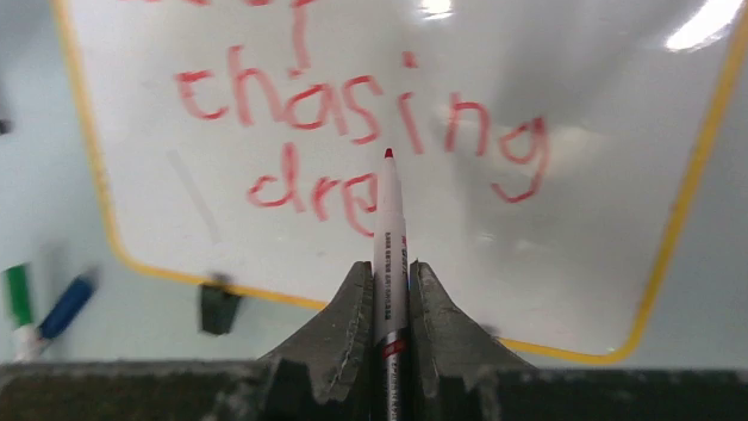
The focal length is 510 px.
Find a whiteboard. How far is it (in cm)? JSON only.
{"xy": [516, 53], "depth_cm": 21.2}
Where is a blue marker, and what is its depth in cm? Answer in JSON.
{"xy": [78, 293], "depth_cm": 32.3}
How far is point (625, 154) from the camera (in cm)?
22.0
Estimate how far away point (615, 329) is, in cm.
25.9
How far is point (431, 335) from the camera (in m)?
0.091
